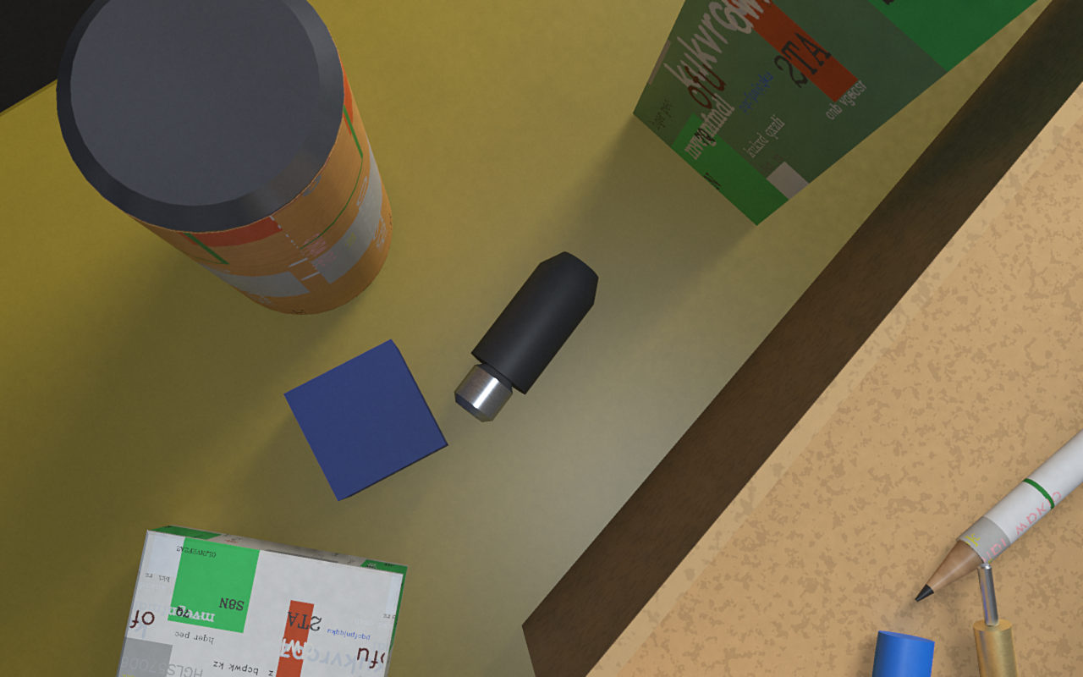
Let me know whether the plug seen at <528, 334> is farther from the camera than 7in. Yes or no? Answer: yes
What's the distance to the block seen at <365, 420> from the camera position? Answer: 11.9in
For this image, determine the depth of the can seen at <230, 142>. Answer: 8.1in
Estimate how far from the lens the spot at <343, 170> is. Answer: 9.0in
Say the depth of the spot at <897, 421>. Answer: 13.4in
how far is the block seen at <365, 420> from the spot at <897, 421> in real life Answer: 6.3in
